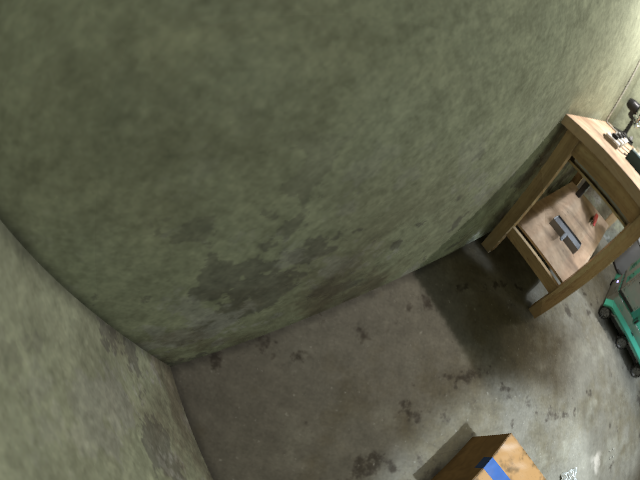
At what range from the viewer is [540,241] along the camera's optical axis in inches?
47.87

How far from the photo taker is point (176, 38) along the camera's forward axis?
0.216 m

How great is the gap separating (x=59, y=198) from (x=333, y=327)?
0.999 meters

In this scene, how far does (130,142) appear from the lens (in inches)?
10.97

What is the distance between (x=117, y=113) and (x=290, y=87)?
21.5cm

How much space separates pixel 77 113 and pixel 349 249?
688mm

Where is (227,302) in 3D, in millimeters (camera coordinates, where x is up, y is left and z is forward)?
(-161, 239, 702)

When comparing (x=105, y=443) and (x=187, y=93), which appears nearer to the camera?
(x=187, y=93)

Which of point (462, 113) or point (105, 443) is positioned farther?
point (462, 113)

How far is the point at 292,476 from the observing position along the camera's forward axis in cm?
73.3

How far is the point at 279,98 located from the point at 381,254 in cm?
68.4

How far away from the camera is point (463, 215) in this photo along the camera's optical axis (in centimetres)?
103.7

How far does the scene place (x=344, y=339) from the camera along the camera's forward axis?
1067mm

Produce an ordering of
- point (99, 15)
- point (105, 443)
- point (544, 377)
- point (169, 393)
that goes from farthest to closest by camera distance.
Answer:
point (544, 377) > point (169, 393) > point (105, 443) > point (99, 15)

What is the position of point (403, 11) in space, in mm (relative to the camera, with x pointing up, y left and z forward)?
(310, -113, 290)

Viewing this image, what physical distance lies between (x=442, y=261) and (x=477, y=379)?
0.609 metres

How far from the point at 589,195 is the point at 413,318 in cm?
244.3

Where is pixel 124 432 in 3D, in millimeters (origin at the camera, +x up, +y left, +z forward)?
(-373, 379, 375)

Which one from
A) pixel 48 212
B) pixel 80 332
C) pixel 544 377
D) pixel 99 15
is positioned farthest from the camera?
pixel 544 377

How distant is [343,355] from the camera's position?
3.371 feet

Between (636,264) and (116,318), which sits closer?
(116,318)

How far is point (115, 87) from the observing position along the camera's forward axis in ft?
0.719

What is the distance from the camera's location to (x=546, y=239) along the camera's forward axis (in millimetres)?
1235
